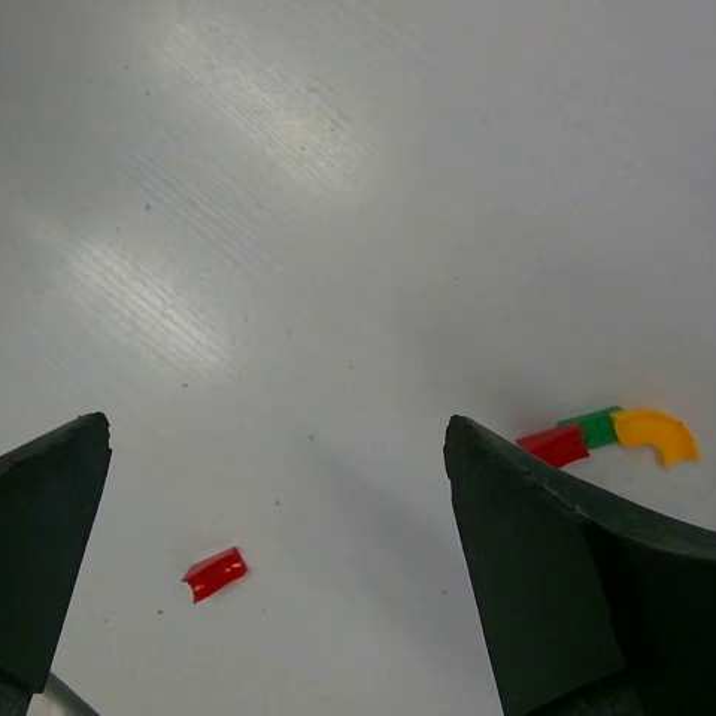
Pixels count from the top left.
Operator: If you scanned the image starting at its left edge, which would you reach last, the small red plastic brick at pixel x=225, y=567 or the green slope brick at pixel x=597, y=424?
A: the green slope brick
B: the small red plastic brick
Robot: A
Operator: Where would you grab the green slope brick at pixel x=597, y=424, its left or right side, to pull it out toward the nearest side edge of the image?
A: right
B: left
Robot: A
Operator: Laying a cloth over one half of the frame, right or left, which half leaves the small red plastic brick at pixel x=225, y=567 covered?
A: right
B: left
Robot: B
